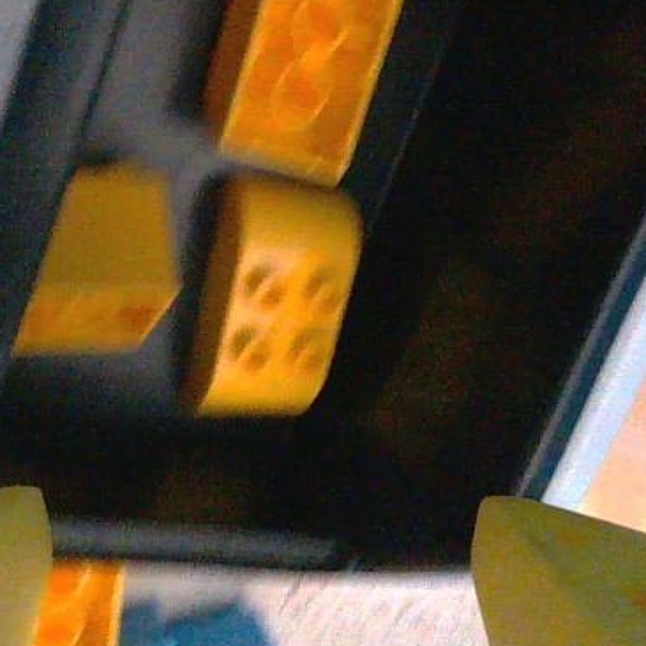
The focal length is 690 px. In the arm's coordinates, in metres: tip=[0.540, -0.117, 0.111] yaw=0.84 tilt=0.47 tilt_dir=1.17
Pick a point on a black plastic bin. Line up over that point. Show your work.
Black plastic bin: at (39, 189)
Spot straight below the gripper: (121, 334)
Offset right in the image ≈ -0.022 m
Offset up in the image ≈ 0.046 m
Image right, in the arm's axes = (cos(yaw), sin(yaw)) = (cos(0.84), sin(0.84)) = (0.667, 0.745)
Image up, in the arm's axes = (-sin(yaw), cos(yaw)) = (-0.745, 0.667)
Move = offset right × image right + offset up × image up = -0.022 × (0.667, 0.745) + 0.046 × (-0.745, 0.667) = (-0.049, 0.014) m
New position = tip + move = (0.540, -0.117) + (-0.049, 0.014) = (0.491, -0.103) m
Distance to move = √((-0.049)² + 0.014²) = 0.051 m
Lined up already (within 0.02 m)? 0.051 ≥ 0.02, so no
